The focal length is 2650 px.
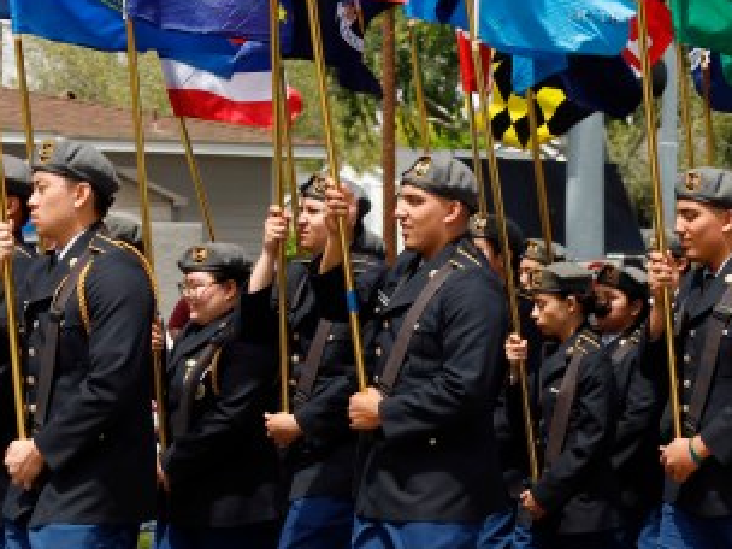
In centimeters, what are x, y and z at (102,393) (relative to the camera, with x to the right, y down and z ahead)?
(-83, 38, 844)

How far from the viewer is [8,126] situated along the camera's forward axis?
2750cm

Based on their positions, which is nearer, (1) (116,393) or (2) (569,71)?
(1) (116,393)

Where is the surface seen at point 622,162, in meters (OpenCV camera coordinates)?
(4.69, -2.05, 48.33)

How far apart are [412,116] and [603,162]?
85.8 feet

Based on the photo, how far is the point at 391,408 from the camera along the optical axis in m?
8.53

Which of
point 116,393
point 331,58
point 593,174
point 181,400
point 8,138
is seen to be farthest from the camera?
point 8,138

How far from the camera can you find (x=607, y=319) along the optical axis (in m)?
11.1

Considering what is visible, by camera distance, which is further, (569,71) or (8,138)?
(8,138)

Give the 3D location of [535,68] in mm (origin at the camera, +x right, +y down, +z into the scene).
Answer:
(775, -941, 12089)

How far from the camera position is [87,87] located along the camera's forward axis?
56.7 meters

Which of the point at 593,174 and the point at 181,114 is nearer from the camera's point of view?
the point at 181,114

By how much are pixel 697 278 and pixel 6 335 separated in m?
2.36

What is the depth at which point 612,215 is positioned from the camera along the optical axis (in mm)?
17624

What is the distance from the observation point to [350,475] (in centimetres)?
928

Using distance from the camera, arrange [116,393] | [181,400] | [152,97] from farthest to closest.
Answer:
[152,97]
[181,400]
[116,393]

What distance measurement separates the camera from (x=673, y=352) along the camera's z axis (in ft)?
29.1

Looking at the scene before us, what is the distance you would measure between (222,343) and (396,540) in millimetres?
1590

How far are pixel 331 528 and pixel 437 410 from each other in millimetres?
987

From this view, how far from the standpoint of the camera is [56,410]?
28.1ft

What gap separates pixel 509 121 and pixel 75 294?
5.16 m

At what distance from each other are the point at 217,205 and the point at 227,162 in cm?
53

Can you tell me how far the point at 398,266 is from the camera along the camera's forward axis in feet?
30.5
